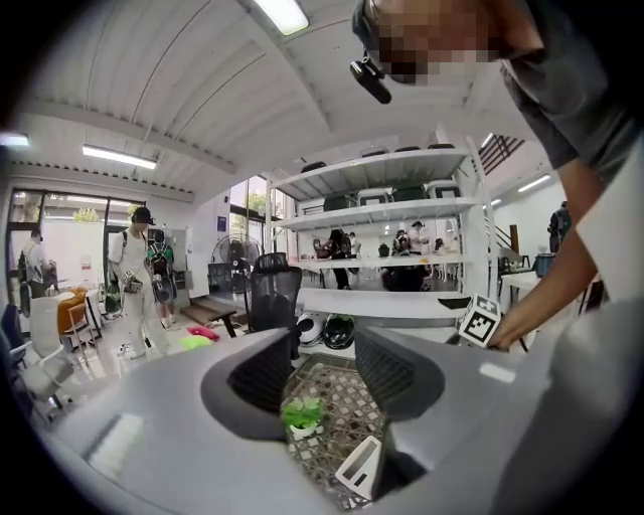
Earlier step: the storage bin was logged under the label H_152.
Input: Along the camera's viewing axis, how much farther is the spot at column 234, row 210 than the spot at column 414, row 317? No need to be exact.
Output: approx. 3.7 m
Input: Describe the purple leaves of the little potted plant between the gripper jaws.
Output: The leaves are green, not purple.
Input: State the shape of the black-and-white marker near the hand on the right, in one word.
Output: Square
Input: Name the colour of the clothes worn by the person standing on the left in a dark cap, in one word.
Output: White
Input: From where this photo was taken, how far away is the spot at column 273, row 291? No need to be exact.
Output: approx. 1.2 m
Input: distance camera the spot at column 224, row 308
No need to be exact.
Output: approx. 2.5 m
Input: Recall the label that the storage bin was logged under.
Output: The storage bin was logged under the label H_152.
